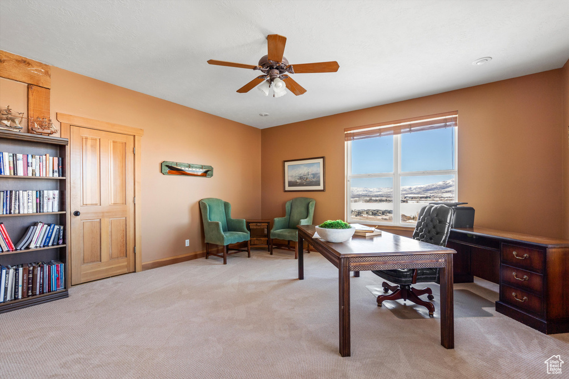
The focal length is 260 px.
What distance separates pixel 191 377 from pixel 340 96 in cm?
398

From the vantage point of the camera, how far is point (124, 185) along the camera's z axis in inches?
150

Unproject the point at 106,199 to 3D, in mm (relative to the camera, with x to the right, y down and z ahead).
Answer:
(-2507, 145, 3605)

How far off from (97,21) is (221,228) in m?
3.13

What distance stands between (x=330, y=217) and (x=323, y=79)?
106 inches

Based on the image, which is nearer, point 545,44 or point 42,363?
point 42,363

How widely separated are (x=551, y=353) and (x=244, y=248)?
4.64 meters

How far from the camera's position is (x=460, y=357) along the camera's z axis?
181cm

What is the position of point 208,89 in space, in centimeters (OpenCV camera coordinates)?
(-115, -150, 383)

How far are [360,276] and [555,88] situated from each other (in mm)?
3408

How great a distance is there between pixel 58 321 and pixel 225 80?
3.22 m

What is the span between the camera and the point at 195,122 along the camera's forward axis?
188 inches

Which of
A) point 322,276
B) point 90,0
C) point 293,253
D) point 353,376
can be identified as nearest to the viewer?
point 353,376

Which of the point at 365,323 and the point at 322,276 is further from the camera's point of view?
the point at 322,276

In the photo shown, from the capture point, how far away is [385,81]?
3586 millimetres

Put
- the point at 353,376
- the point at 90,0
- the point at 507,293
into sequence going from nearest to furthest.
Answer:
the point at 353,376 < the point at 90,0 < the point at 507,293

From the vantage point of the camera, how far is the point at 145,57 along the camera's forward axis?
292cm

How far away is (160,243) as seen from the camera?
4219 millimetres

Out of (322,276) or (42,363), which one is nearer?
(42,363)

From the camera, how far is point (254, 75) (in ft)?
11.1

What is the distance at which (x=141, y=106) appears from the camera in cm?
399

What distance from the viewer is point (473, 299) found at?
2822 mm

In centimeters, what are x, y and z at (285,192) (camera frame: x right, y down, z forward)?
(3, 7, 582)
